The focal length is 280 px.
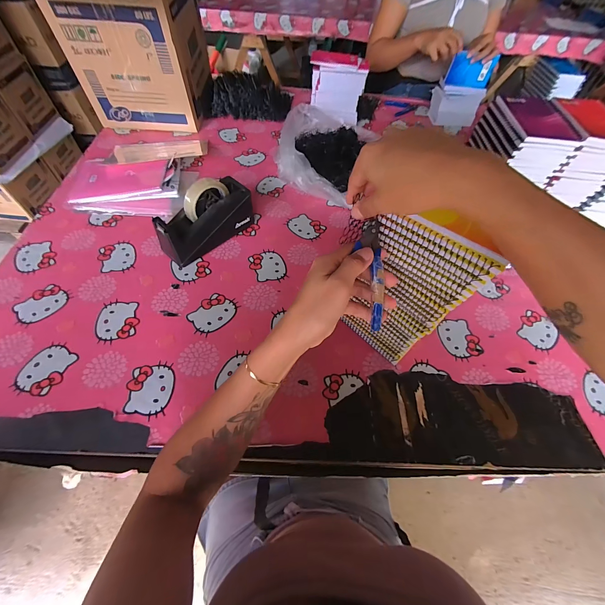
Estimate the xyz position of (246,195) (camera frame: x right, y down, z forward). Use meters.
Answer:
(-0.118, -0.227, 0.600)

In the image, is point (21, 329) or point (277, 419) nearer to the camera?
point (277, 419)

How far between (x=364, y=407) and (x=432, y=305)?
0.211 m

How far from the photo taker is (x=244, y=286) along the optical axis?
576mm

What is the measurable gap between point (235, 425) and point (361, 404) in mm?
245

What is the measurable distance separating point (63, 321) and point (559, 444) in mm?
876

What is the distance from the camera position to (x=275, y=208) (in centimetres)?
71.2

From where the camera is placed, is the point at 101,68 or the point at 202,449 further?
the point at 101,68

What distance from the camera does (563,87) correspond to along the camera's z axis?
85.0cm

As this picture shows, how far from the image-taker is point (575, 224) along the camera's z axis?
18.6 cm

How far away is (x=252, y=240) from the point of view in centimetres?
65.0

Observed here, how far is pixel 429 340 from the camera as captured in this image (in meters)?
0.534

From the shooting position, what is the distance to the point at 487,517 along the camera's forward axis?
3.756 feet

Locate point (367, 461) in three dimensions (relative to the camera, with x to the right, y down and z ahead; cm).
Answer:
(9.9, 24.0, 42.6)

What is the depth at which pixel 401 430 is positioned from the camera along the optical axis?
0.448 m

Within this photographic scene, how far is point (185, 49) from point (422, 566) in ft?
3.690

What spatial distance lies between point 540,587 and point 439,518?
38.1 centimetres

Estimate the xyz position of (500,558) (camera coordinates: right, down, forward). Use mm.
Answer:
(764, 986, 1085)

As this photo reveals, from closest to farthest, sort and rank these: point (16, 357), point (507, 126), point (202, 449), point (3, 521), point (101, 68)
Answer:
point (202, 449) < point (507, 126) < point (16, 357) < point (101, 68) < point (3, 521)

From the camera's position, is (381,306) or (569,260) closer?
(569,260)

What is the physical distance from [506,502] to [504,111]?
1436 mm

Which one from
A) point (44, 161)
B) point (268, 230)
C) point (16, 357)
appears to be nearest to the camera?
point (16, 357)

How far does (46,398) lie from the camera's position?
44.5 cm
